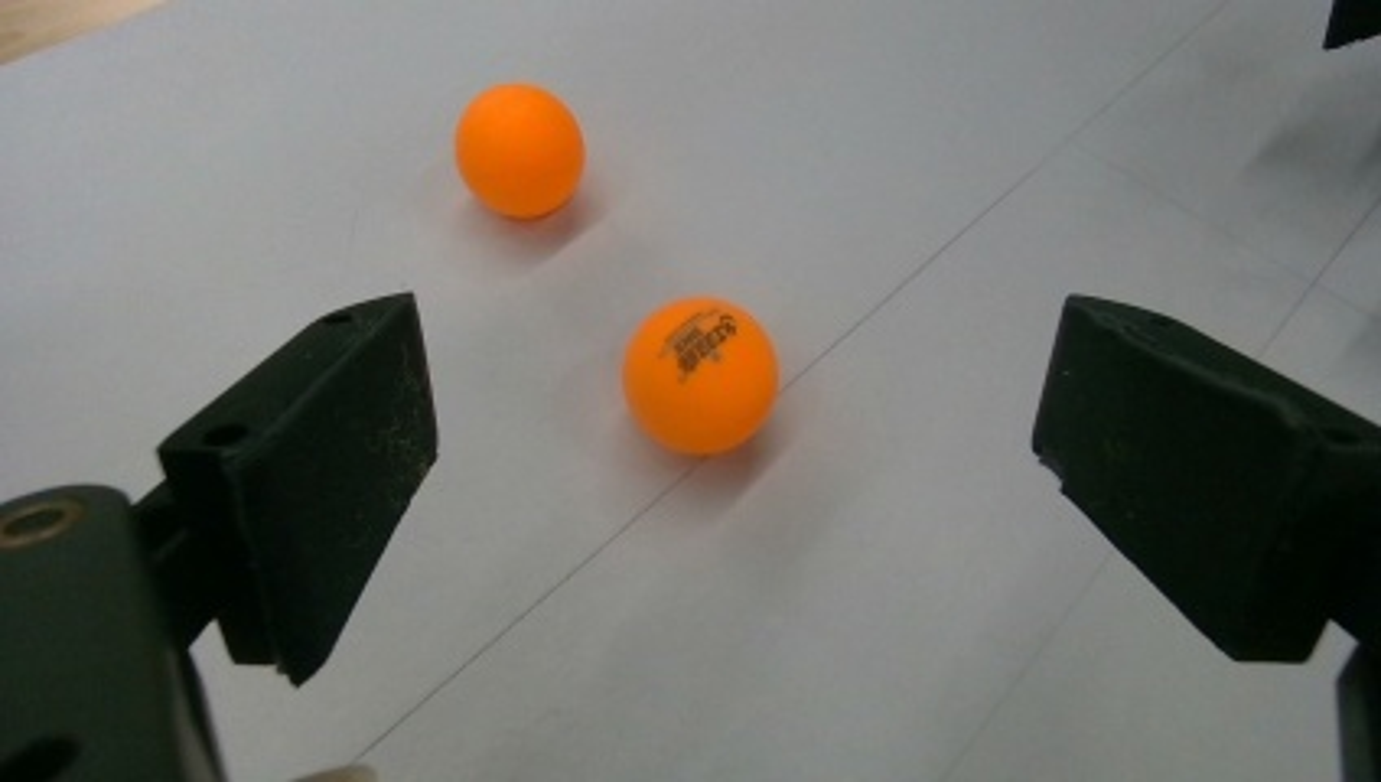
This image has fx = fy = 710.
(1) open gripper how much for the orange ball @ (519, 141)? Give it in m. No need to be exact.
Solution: 0.04 meters
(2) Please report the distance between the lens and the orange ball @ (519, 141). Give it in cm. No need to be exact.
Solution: 21 centimeters
